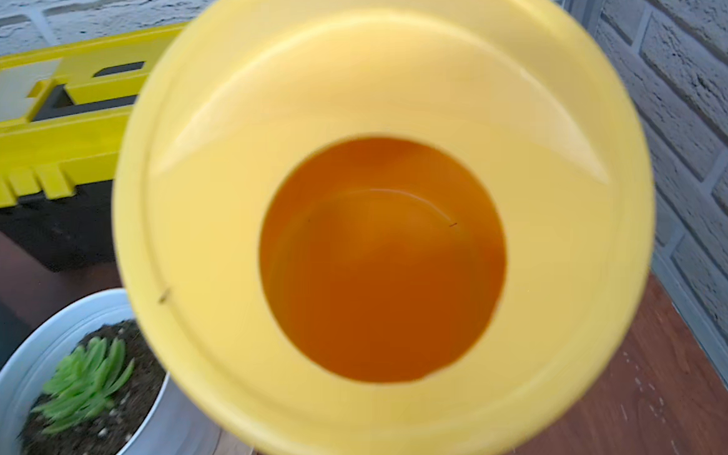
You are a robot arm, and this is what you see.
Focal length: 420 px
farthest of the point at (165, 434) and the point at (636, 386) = The point at (636, 386)
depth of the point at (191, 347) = 59 mm
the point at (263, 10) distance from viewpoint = 71 mm
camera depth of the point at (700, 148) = 359 mm
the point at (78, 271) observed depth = 496 mm
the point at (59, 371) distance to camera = 291 mm
